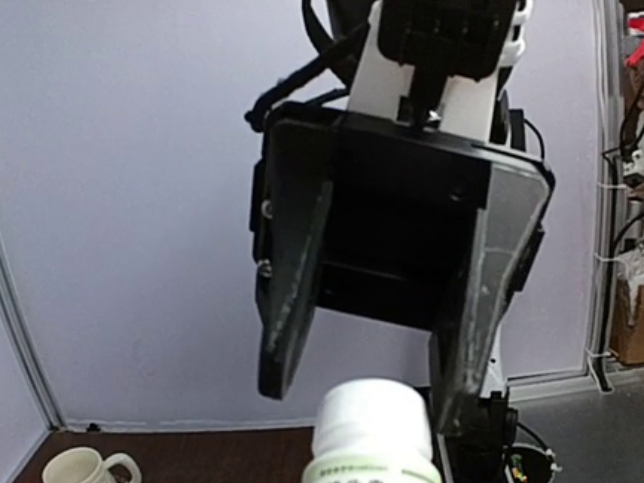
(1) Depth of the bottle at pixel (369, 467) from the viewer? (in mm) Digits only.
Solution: 84
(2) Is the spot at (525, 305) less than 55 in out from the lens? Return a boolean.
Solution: true
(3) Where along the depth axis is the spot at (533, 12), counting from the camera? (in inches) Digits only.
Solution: 24.2
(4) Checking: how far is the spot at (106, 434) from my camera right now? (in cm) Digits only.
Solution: 79.4
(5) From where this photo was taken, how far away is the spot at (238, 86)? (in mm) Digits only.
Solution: 681
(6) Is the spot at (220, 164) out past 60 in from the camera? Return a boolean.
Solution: false
